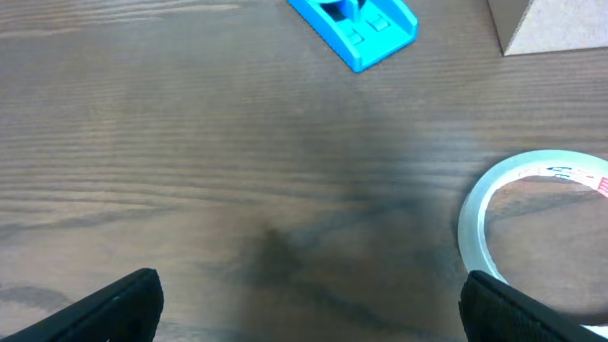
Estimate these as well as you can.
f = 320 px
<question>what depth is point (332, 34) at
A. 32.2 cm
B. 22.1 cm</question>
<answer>B</answer>
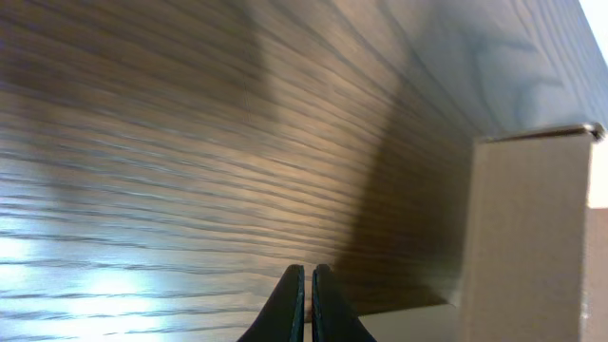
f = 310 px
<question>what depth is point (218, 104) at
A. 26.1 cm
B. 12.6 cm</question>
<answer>B</answer>
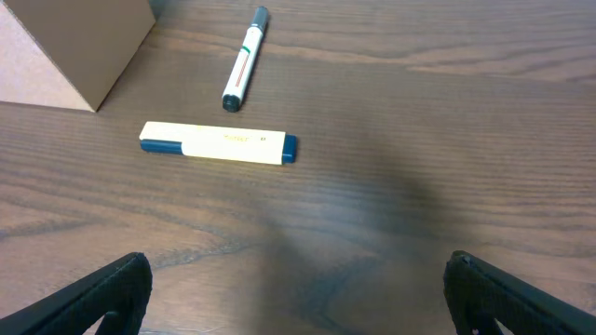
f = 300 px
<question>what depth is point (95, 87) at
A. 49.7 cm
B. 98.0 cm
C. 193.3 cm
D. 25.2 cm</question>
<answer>D</answer>
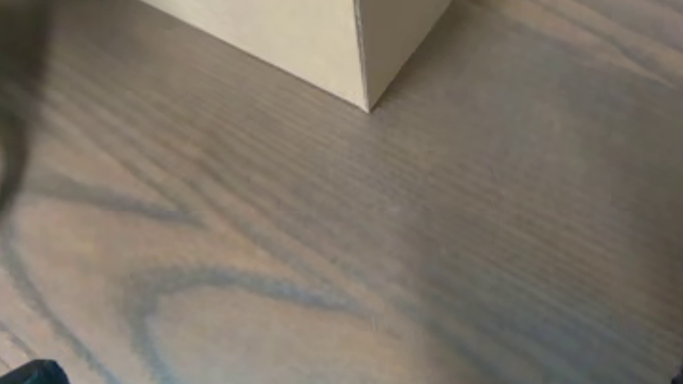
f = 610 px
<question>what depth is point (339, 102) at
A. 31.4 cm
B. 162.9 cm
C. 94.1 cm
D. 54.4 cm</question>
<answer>A</answer>
